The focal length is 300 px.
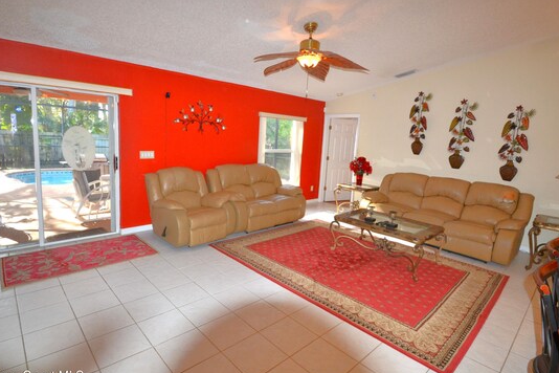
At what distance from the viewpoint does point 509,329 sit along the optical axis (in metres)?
2.55

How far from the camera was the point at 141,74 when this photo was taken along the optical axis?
402 cm

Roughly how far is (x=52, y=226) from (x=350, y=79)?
17.0 feet

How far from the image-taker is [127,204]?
422 centimetres

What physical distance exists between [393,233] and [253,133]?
3183mm

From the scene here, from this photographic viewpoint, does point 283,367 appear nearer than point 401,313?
Yes

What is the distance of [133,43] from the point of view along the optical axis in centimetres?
337

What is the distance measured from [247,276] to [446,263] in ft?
8.28

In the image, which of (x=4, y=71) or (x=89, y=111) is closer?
(x=4, y=71)

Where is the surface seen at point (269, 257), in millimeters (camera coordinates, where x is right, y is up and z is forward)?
(-126, -868, 3710)

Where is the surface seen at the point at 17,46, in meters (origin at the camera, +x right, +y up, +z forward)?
(-2.85, 1.52, 3.11)

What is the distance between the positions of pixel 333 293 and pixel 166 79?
364cm

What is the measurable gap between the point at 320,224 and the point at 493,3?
3.66m

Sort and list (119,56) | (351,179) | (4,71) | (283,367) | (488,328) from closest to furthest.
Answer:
(283,367)
(488,328)
(4,71)
(119,56)
(351,179)

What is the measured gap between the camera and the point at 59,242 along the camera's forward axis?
3.79 metres

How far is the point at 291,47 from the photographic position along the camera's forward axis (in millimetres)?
3679

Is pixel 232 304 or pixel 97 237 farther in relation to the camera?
pixel 97 237

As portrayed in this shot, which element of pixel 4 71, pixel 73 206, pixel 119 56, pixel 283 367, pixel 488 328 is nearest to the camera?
pixel 283 367

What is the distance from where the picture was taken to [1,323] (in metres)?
2.27

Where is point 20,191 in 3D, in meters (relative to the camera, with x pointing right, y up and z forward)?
(-3.38, -0.06, 3.83)

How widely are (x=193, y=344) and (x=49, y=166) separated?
9.72 ft

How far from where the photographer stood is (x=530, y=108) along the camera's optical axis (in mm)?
4225

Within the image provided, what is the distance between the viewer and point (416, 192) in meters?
5.01
